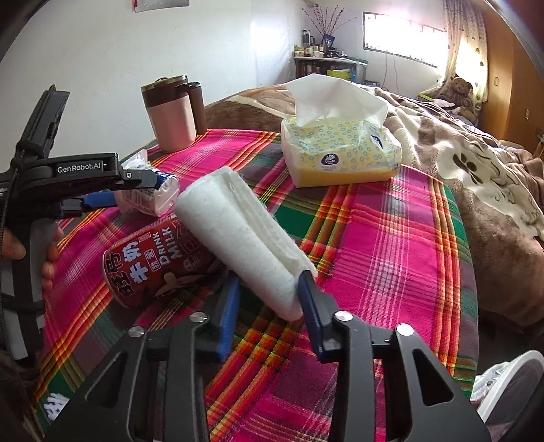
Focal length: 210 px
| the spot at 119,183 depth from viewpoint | 0.139 meters. |
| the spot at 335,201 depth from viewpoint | 0.204 meters. |
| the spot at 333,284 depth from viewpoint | 0.142 meters. |
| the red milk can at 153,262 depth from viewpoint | 0.116 meters. |
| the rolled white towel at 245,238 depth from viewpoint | 0.109 meters. |
